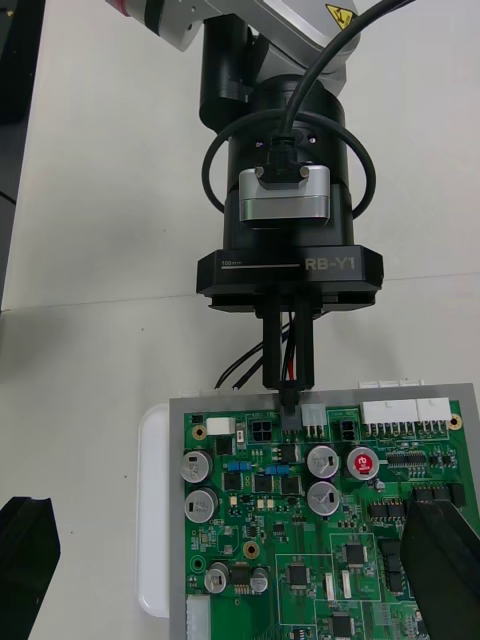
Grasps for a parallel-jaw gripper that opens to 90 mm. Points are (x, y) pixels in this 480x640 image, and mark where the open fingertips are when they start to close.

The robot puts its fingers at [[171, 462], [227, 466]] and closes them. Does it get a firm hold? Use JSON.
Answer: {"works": true}

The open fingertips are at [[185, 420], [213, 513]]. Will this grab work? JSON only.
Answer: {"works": false, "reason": "blocked"}

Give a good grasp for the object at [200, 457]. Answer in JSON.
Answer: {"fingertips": [[169, 465], [230, 465]]}

